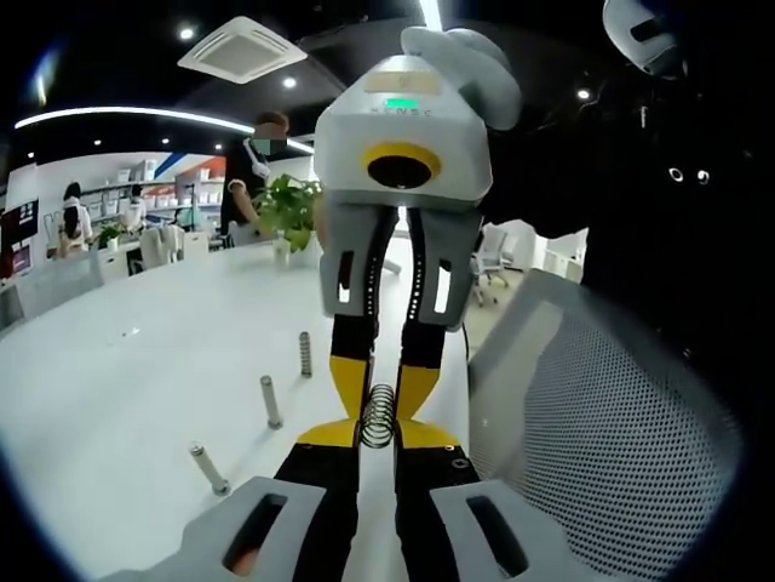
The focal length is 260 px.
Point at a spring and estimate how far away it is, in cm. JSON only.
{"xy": [378, 424], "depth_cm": 12.6}
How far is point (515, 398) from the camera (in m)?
0.229
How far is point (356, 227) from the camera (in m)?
0.129
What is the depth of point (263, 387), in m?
0.198
